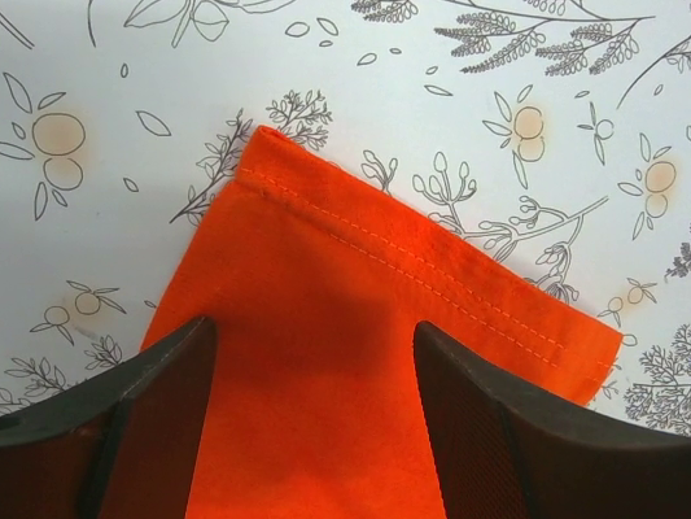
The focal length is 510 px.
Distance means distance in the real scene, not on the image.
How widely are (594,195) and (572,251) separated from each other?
2.0 cm

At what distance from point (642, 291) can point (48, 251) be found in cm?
20.1

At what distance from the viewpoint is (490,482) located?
0.083 metres

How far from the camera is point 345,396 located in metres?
0.167

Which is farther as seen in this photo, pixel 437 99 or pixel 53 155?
pixel 437 99

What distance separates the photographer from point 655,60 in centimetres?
17.4

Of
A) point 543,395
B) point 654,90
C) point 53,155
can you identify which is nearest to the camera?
point 543,395

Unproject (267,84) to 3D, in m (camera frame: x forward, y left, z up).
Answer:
(0.141, 0.022, 0.048)

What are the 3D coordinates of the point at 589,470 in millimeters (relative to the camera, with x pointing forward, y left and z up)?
(54, -26, -22)

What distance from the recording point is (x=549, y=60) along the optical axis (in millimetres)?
163

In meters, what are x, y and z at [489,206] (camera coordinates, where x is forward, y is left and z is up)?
(0.168, -0.046, 0.017)

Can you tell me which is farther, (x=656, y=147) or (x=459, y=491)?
(x=656, y=147)

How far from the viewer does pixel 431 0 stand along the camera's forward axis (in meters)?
0.149

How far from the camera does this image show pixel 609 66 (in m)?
0.170

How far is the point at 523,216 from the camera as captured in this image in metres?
0.173

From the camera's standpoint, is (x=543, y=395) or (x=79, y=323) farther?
(x=79, y=323)

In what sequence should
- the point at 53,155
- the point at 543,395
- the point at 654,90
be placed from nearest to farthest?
the point at 543,395 → the point at 53,155 → the point at 654,90

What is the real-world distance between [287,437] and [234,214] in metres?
0.076

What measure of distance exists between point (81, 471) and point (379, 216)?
0.360 feet

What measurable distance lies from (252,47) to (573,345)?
146 mm

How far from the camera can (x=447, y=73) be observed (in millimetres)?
155

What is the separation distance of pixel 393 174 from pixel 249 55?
5.4 cm

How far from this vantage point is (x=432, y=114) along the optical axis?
0.156 meters
